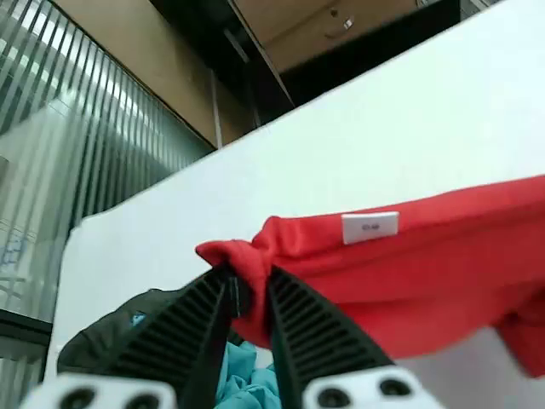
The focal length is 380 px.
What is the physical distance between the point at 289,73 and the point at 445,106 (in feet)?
4.966

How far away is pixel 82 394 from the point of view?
2.81 inches

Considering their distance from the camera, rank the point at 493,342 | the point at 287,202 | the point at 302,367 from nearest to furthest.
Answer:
the point at 302,367
the point at 493,342
the point at 287,202

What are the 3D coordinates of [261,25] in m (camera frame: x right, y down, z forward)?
(-0.050, -0.779, 1.677)

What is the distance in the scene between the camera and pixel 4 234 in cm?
66.5

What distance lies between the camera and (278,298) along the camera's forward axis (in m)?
0.108

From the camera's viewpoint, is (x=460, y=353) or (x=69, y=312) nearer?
(x=460, y=353)

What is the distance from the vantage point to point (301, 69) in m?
1.841

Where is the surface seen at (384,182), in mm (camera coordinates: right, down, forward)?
(127, -26, 435)

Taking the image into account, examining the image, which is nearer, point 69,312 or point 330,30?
point 69,312

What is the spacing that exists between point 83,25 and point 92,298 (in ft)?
3.311

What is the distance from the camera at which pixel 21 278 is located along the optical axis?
0.645 meters

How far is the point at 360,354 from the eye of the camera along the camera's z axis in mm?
84

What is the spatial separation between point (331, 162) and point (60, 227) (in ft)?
1.919

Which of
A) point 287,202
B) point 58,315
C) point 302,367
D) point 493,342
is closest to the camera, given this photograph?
point 302,367

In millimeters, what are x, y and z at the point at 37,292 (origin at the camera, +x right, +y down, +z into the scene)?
(-400, 148, 656)

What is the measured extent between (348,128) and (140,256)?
0.353m

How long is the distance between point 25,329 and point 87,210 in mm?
349

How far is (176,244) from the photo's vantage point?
55.0 cm

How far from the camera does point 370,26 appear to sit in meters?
1.667

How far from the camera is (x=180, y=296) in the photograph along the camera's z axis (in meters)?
0.104

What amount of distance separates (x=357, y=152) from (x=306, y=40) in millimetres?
1426
